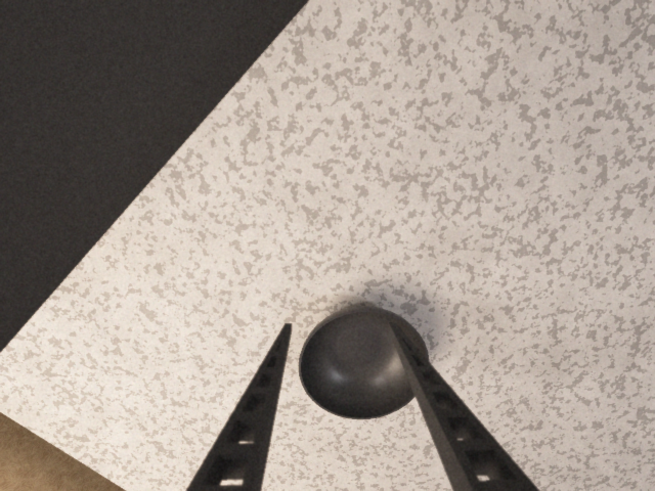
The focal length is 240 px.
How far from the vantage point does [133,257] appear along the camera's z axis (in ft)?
0.96

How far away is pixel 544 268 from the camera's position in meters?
0.30

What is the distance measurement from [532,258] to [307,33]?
0.36 meters

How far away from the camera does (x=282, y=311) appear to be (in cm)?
31.1

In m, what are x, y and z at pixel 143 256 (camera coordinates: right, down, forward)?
(-0.223, 0.013, 0.292)

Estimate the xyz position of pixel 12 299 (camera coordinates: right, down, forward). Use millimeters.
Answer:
(-1260, 215, 961)

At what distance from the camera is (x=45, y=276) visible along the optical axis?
3.075 feet

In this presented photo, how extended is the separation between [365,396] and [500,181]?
0.31m

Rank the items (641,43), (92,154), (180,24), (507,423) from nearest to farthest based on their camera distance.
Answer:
(641,43) → (507,423) → (180,24) → (92,154)

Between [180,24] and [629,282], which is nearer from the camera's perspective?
[629,282]

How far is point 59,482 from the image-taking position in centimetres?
37.9

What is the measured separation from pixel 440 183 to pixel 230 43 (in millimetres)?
849

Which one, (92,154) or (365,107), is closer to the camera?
(365,107)

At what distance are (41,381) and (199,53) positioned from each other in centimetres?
89.5

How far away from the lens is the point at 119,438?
364 millimetres

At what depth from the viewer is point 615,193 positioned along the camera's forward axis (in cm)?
27.6

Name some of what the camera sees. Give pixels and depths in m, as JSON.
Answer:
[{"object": "bowl", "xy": [357, 363], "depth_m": 0.327}]

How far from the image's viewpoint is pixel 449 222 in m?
0.28
